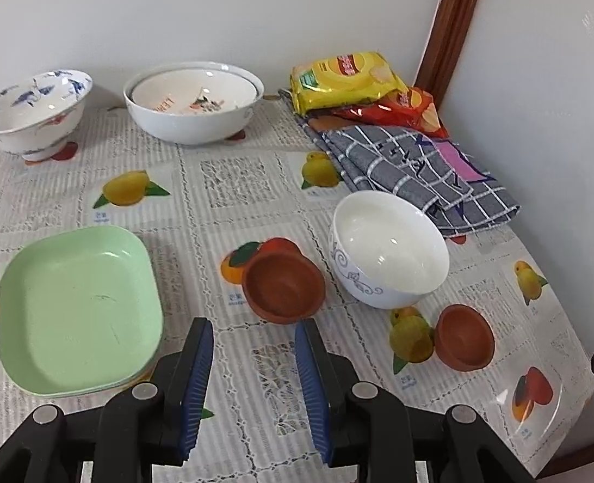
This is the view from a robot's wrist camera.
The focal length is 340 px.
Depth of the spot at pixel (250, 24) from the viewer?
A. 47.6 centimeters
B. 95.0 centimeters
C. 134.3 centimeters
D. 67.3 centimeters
A
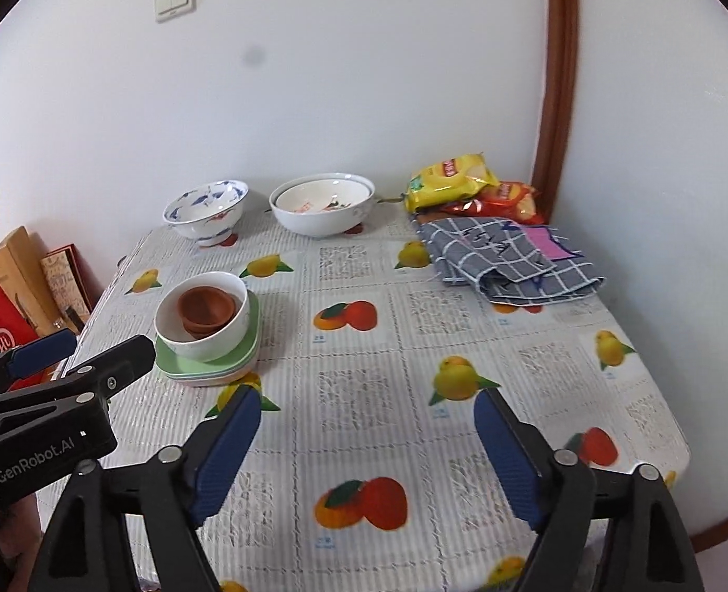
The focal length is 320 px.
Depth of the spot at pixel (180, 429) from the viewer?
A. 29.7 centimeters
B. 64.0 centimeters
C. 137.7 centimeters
A
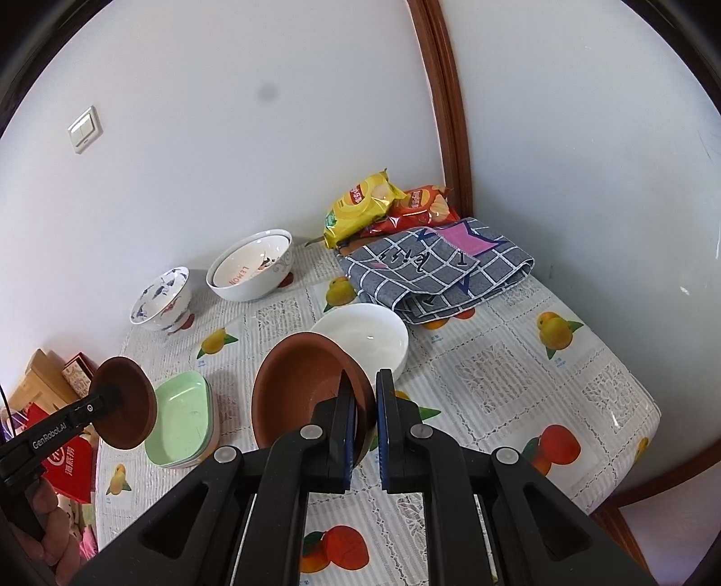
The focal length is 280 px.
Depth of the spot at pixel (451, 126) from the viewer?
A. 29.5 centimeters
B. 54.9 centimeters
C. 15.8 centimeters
B
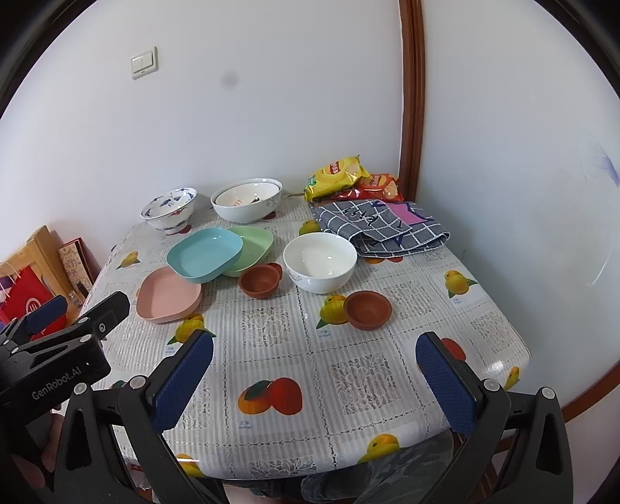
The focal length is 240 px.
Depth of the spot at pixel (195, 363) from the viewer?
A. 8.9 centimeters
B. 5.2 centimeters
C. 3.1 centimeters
A
